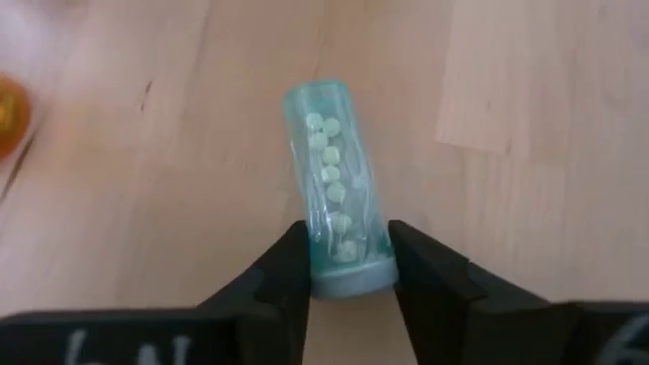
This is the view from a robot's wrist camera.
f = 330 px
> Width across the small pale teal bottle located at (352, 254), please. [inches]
Maybe 0.8 in.
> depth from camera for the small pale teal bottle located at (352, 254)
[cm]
Somewhere near 8.6 cm.
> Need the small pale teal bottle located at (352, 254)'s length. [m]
I'd guess 0.065 m.
